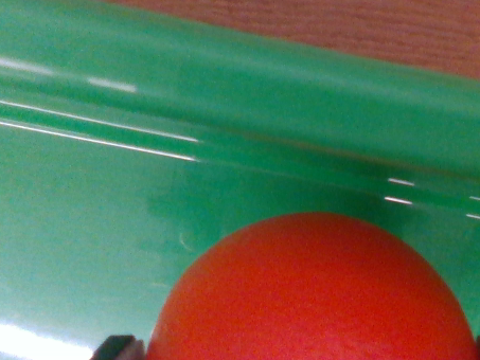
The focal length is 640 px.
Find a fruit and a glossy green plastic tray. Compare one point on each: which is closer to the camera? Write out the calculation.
Fruit: pixel (318, 290), depth: about 12.0 cm
Glossy green plastic tray: pixel (137, 136), depth: about 20.7 cm
Comparison: 12.0 < 20.7
Closer: fruit
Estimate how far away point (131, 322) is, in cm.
21.0
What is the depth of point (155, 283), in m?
0.210
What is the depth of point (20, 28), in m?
0.082
